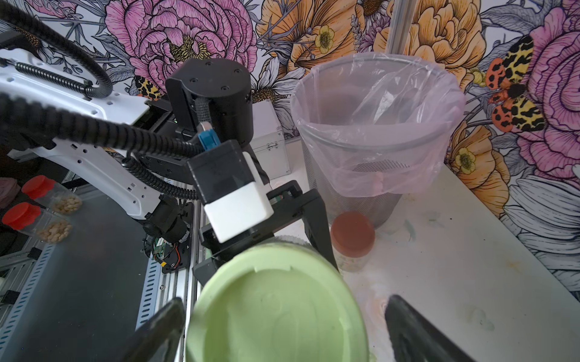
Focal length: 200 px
[INFO] depth to the point at 120,314 (cm): 48.0
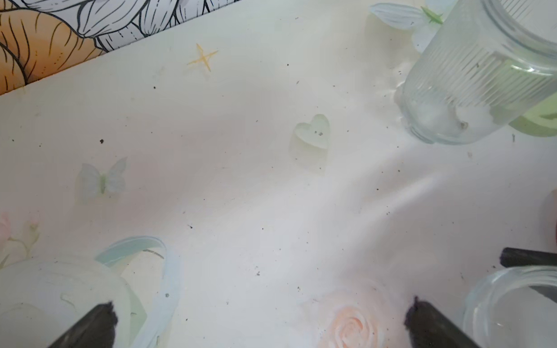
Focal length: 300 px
[INFO] depth to the empty open jar seen at 516,44 (cm): 16.4
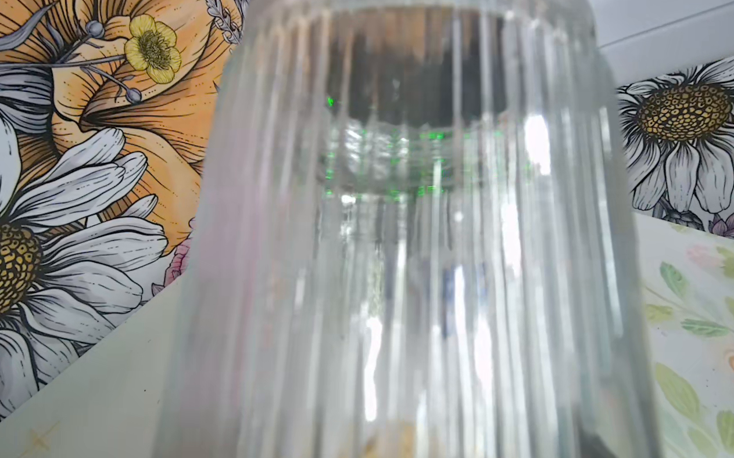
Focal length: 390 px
[INFO] depth to the point at 101,386 (cm): 44.1
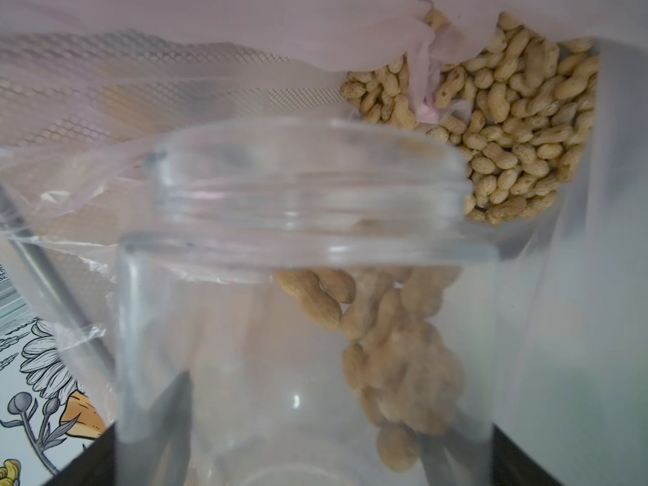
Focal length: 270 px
[INFO] depth to the point at 409,83 (cm): 21.8
